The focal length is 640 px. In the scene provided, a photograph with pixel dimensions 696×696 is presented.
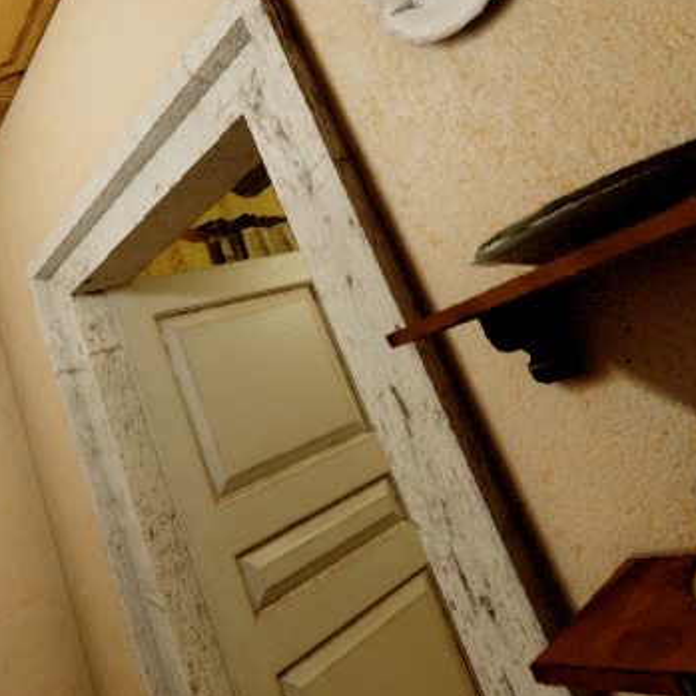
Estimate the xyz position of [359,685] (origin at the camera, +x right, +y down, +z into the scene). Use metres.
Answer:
(0.01, 1.10, 2.39)

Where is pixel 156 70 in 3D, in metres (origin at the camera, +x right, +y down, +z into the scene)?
(-0.49, -0.71, 1.49)

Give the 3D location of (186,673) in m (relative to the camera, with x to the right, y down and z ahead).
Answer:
(-0.50, 0.94, 2.02)

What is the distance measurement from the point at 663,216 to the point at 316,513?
2050mm

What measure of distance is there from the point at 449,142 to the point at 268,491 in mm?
1628

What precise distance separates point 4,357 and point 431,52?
93.6 inches

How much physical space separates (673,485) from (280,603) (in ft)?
5.30

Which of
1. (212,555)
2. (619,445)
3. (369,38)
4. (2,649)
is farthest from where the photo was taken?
(2,649)

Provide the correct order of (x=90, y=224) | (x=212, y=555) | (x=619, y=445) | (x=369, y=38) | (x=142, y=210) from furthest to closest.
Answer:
(x=212, y=555) > (x=90, y=224) > (x=142, y=210) > (x=369, y=38) > (x=619, y=445)

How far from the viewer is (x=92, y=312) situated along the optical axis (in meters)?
2.11

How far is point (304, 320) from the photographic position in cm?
273

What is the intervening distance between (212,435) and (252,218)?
5.62ft

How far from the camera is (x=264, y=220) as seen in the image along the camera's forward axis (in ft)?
12.3

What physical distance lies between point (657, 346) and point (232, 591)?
5.41ft

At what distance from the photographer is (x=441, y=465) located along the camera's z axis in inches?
44.4

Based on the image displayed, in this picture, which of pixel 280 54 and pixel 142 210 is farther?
pixel 142 210

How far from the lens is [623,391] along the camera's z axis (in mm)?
971

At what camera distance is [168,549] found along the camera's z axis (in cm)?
208

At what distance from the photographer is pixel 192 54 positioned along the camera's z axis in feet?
4.25

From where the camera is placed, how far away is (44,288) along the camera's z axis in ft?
7.07

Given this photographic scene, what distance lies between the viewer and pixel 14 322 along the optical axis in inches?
98.2

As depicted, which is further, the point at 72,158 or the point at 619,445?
the point at 72,158

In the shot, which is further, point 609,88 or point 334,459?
point 334,459
